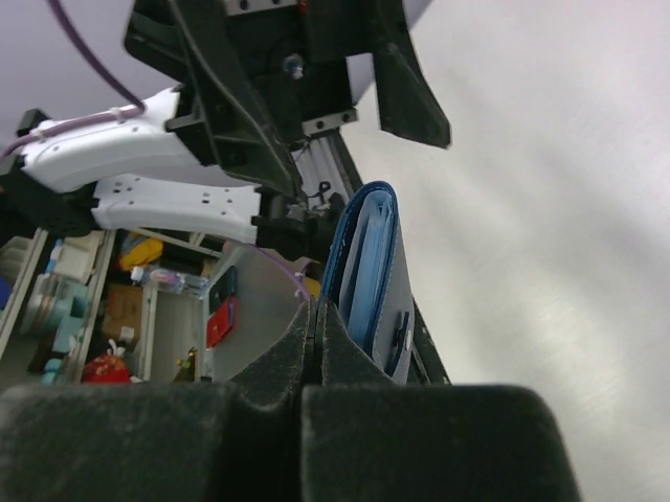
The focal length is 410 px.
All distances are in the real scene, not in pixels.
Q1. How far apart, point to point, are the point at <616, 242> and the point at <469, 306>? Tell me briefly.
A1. About 14.1 centimetres.

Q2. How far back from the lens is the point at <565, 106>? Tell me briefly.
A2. Estimated at 38.7 centimetres.

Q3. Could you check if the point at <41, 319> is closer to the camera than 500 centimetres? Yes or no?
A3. yes

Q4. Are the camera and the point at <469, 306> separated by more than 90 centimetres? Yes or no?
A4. no

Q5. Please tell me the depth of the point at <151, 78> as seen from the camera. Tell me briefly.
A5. Around 66.1 centimetres.

